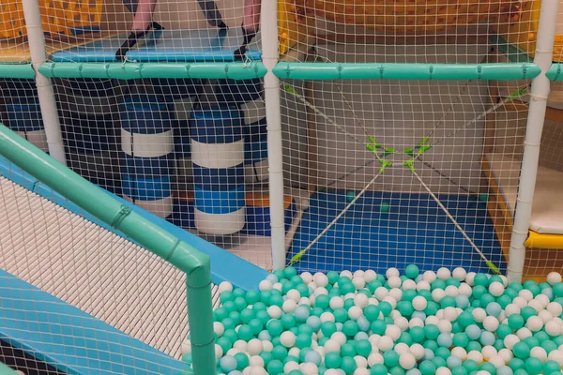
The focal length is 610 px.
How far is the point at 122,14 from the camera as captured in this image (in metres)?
3.89

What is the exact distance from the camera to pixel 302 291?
317 cm

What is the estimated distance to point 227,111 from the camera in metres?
3.40

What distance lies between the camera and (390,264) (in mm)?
3463

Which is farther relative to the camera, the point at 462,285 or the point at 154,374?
the point at 462,285

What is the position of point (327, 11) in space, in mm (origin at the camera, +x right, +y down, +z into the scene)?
(222, -860, 2996)

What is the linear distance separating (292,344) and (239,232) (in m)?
1.06

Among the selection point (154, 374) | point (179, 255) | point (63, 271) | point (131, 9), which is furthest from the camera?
point (131, 9)

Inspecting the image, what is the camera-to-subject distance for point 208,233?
3623 millimetres

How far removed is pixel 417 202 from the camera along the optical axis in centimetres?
410

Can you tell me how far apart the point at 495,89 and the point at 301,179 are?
142 cm

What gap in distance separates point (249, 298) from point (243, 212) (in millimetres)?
654

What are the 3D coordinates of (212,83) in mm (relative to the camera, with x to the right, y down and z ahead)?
(-408, -613, 3623)

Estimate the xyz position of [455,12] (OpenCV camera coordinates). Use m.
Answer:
(0.82, -0.83, 2.90)

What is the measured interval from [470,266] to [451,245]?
0.21 m

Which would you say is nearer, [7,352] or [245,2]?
[7,352]

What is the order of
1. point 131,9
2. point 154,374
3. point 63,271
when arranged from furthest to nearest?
point 131,9 > point 63,271 > point 154,374

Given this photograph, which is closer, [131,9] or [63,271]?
[63,271]

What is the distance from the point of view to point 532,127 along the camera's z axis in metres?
2.92

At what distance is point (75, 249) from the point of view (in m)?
3.12

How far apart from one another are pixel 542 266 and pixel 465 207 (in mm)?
713

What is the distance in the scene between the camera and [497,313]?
9.73ft

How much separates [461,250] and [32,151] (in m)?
2.63
